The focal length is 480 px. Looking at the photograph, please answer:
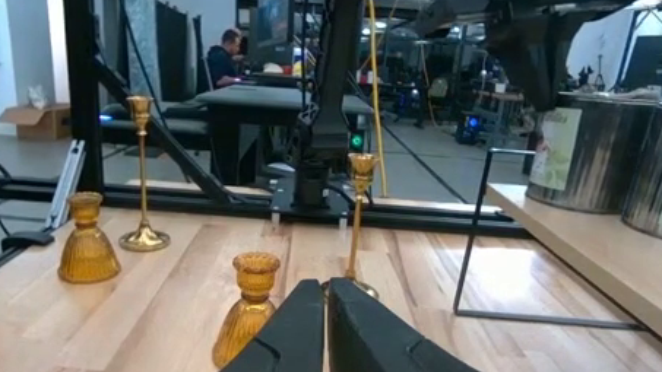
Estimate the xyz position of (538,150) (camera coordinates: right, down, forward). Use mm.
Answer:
(180, -30, 438)

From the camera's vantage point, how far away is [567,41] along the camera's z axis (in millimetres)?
405

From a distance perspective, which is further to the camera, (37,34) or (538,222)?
(37,34)

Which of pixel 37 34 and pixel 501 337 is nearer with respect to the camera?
pixel 501 337

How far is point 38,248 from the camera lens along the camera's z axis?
1.863ft

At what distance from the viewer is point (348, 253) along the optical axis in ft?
2.153

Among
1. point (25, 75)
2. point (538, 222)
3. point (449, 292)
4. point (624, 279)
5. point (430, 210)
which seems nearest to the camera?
point (624, 279)

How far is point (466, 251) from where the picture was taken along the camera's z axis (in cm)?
50.1

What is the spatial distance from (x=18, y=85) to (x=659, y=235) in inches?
230.04

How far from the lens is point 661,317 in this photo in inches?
9.52

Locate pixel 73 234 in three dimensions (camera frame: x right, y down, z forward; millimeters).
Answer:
(-291, 54, 505)

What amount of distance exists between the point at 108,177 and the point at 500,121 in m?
5.976

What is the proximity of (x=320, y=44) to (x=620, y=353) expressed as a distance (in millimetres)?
516

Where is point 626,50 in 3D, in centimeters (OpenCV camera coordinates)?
(268.7, -123.4, 471.4)

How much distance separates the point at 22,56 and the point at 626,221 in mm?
5893

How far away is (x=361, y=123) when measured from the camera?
130.0 centimetres

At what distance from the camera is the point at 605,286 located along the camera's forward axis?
0.929 feet

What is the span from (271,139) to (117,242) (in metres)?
0.756

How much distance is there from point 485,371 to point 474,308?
0.384 feet

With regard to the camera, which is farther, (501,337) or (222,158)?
(222,158)

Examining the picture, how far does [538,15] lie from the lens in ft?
1.276

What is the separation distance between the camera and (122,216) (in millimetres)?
710

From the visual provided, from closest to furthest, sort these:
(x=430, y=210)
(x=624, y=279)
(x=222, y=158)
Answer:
(x=624, y=279)
(x=430, y=210)
(x=222, y=158)
